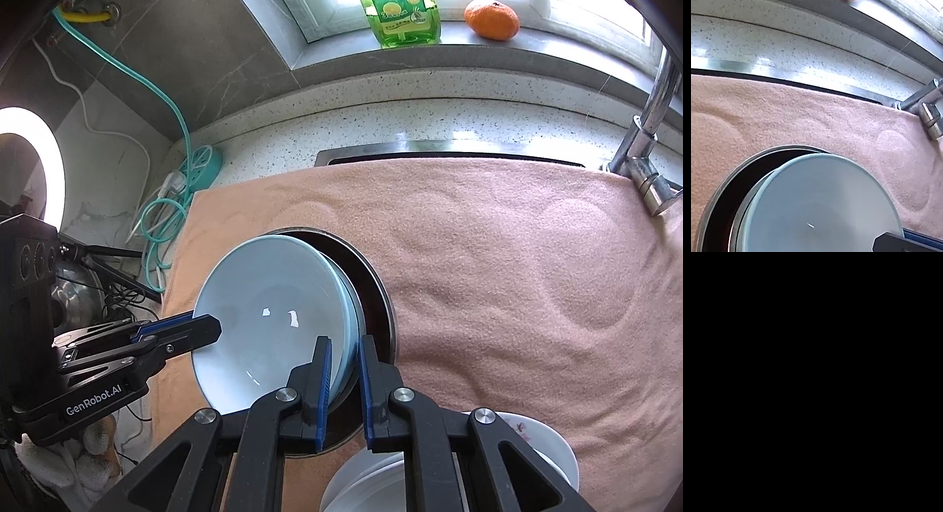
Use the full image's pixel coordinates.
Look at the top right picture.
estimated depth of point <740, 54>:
34.8 cm
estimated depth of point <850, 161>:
16.1 cm
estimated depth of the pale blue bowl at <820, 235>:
15.1 cm
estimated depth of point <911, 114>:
45.1 cm
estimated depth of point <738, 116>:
24.9 cm
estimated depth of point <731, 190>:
12.8 cm
